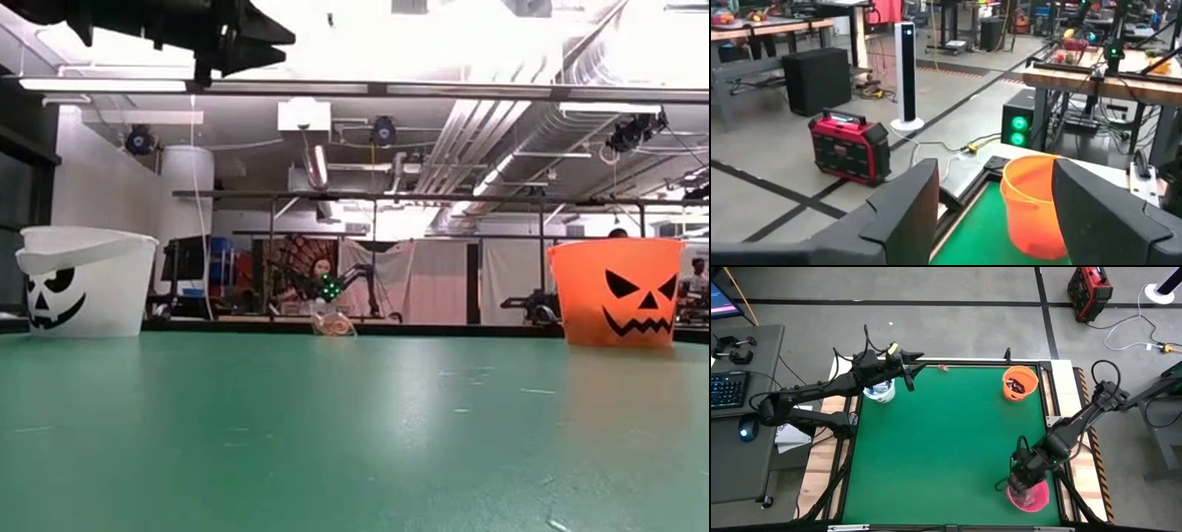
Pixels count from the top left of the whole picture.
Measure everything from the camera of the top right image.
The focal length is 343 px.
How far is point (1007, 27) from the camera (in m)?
5.85
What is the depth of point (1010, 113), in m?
2.26
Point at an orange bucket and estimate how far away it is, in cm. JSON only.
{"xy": [1035, 204], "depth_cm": 47.6}
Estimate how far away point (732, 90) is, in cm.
315.8
